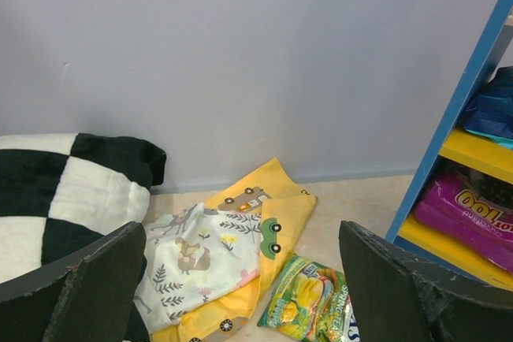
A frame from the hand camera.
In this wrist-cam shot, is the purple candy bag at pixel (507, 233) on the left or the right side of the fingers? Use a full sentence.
The purple candy bag at pixel (507, 233) is positioned to the gripper's right.
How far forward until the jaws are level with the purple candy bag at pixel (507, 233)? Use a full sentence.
Looking down the gripper's axis, the fingertips are behind the purple candy bag at pixel (507, 233) by 118 mm.
